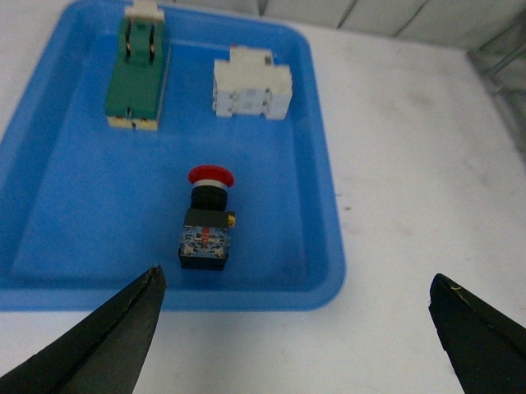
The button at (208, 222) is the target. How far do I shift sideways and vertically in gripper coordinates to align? left: 0.048 meters; down: 0.063 meters
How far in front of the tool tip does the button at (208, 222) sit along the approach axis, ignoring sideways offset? 0.123 meters
